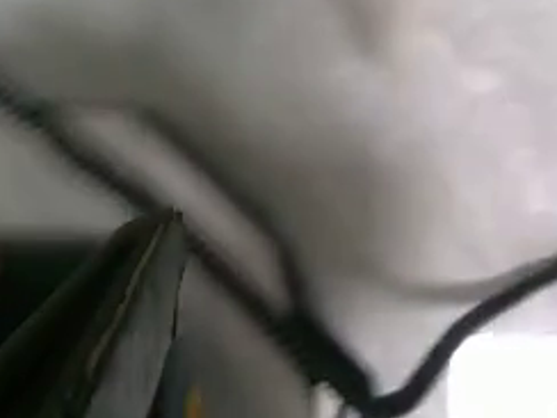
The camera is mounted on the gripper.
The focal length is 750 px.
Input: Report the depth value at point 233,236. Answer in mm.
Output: Its depth is about 619 mm.
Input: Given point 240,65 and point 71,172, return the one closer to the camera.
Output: Looks like point 71,172.
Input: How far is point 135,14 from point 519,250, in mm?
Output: My estimate is 472 mm.
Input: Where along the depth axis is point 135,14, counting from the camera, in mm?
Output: It's 827 mm away.
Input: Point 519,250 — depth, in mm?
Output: Approximately 777 mm.
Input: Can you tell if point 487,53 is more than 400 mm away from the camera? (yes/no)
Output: yes
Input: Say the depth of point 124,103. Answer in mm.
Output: Its depth is about 826 mm.
